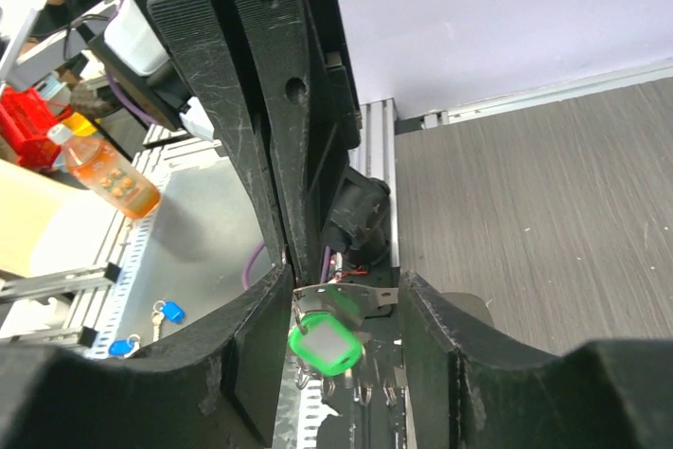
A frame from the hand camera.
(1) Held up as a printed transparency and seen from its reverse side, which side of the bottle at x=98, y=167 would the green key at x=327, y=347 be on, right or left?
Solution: left
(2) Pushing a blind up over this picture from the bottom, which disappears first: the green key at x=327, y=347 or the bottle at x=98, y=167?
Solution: the green key
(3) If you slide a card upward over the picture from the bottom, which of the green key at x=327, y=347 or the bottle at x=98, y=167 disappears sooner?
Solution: the green key
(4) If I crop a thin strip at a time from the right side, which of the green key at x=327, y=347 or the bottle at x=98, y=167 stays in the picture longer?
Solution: the bottle
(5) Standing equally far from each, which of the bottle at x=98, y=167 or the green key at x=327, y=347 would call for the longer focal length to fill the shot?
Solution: the green key
